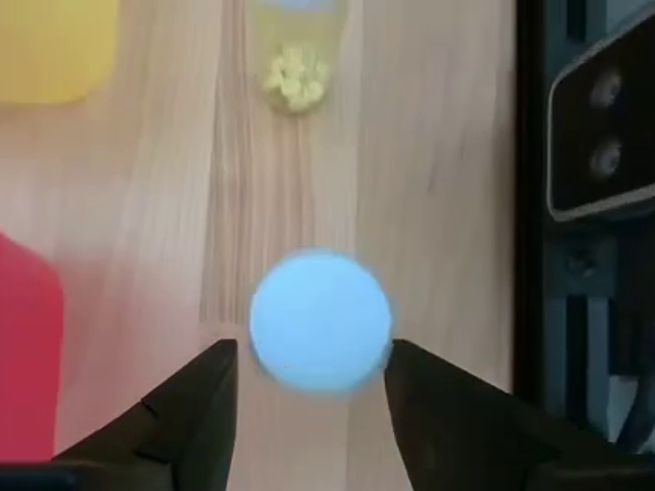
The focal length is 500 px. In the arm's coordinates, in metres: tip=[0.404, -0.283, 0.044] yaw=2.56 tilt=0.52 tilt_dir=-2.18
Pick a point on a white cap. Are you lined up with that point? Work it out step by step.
White cap: at (318, 309)
Going straight down, the gripper lands at: (309, 368)
Error right in the image: about 0.000 m
Error up in the image: about 0.012 m
Image right, in the arm's axes = (cos(yaw), sin(yaw)) = (cos(2.56), sin(2.56)) = (-0.836, 0.549)
Image up, in the arm's axes = (-sin(yaw), cos(yaw)) = (-0.549, -0.836)
Move = error right * image right + error up * image up = 0.000 * (-0.836, 0.549) + 0.012 * (-0.549, -0.836) = (-0.007, -0.010) m
Goal = tip + move = (0.404, -0.283) + (-0.007, -0.010) = (0.397, -0.293) m
Length of the move = sqrt((-0.007)^2 + (-0.010)^2) = 0.012 m
Lined up (within 0.02 m)? 0.012 < 0.02, so yes
